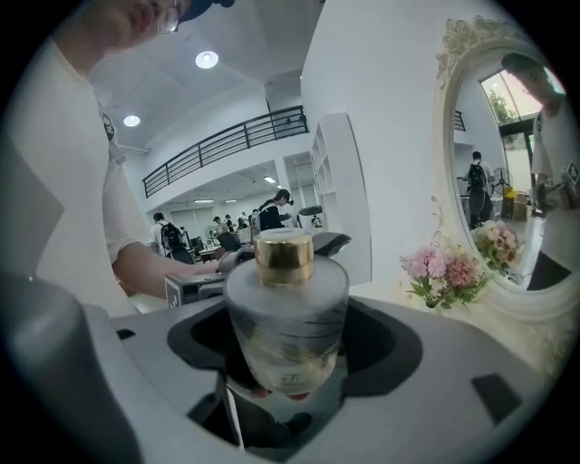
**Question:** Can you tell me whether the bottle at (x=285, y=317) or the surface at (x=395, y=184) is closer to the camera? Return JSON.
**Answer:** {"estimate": "bottle at (x=285, y=317)"}

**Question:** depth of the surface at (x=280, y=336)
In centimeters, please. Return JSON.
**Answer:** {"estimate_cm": 6.5}

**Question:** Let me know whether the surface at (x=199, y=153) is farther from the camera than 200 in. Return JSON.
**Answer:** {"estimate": false}

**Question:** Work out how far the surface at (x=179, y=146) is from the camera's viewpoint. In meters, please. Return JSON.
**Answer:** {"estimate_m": 3.246}

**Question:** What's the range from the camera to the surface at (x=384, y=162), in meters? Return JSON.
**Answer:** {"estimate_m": 0.623}

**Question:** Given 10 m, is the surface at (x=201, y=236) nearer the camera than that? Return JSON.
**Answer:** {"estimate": true}

